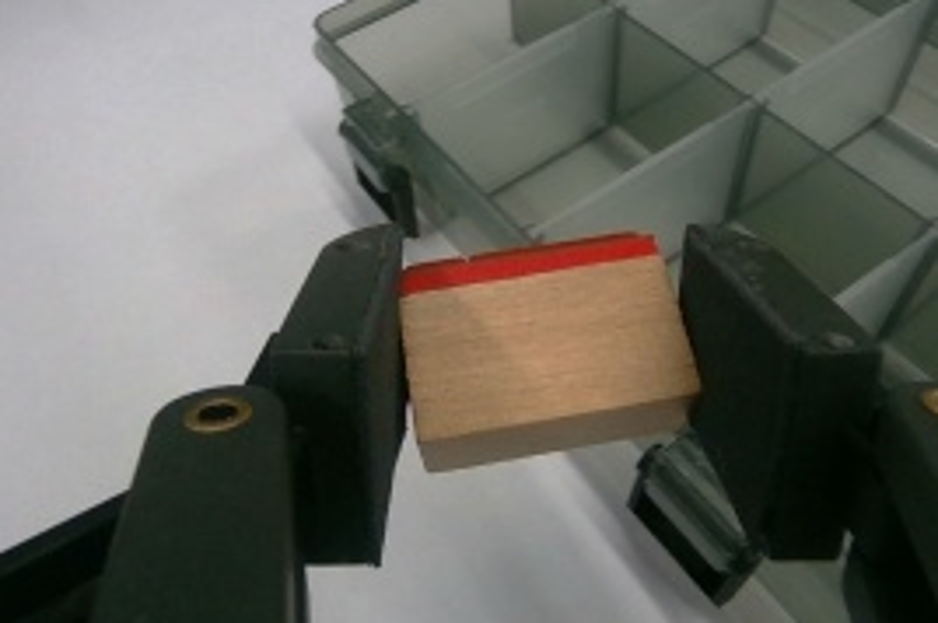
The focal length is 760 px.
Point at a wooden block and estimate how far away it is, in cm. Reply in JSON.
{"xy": [544, 330], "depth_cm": 9.6}
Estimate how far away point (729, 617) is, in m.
0.149
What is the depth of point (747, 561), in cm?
13.0
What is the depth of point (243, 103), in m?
0.250
